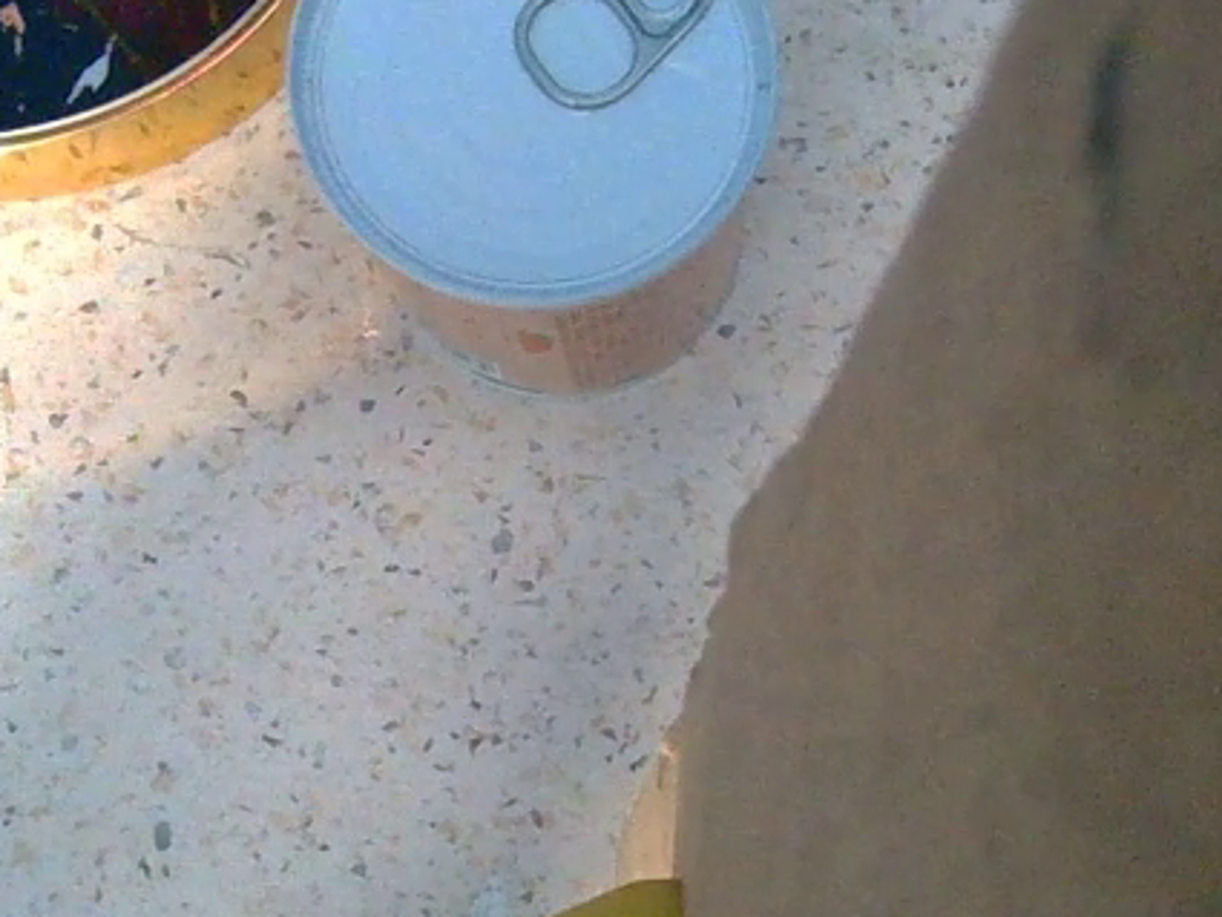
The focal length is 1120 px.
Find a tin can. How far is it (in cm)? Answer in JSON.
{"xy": [536, 119], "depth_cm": 17.2}
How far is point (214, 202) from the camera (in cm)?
22.9
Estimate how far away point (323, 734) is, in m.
0.22
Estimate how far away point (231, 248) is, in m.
0.23
